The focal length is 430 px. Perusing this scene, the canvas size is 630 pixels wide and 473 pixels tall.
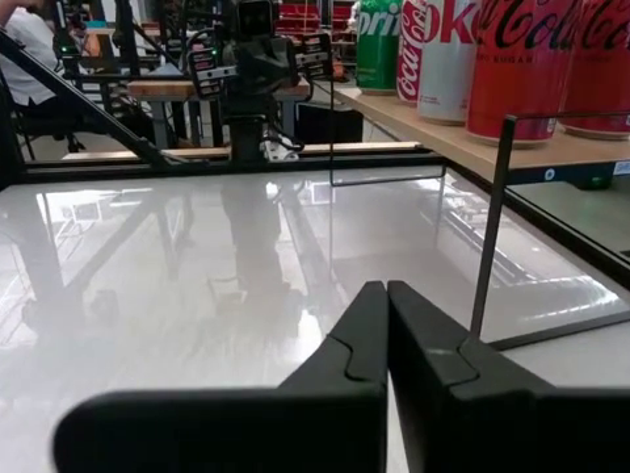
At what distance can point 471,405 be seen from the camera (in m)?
0.051

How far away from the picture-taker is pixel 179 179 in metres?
0.727

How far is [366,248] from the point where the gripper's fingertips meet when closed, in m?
0.386

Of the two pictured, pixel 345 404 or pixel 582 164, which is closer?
pixel 345 404

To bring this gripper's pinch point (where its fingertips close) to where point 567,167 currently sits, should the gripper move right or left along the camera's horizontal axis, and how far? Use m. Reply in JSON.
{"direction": "right", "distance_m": 0.150}

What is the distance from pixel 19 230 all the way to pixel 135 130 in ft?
6.350

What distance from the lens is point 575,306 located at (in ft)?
1.235

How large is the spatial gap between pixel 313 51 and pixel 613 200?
301.3 cm

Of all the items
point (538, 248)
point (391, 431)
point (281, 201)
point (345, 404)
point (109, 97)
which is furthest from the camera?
point (109, 97)

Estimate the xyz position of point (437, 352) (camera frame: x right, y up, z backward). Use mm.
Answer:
(20, -19, -67)

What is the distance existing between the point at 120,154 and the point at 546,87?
723mm

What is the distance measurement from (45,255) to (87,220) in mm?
98

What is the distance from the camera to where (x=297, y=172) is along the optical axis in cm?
75.4

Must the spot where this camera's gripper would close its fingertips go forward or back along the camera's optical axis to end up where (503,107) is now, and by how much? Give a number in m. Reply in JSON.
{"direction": "forward", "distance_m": 0.185}

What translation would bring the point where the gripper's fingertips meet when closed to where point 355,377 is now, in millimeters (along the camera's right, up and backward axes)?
(-13, -1, 47)

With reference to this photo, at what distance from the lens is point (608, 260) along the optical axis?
427 mm

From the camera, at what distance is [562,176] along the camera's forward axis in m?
0.273

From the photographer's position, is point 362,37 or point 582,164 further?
point 362,37

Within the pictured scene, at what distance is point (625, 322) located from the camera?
1.167 feet

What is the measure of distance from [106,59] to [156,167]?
1.848 metres

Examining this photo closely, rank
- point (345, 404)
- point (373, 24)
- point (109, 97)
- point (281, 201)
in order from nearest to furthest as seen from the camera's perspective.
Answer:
point (345, 404) → point (373, 24) → point (281, 201) → point (109, 97)

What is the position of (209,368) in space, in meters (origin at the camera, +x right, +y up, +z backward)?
(-0.078, -0.099, -0.324)

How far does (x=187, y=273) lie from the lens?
0.448m

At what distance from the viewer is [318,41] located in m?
0.558

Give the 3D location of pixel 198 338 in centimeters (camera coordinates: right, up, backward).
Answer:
(-9.5, -8.4, -35.6)

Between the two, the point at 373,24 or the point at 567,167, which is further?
the point at 373,24

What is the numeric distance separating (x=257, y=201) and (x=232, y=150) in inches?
6.25
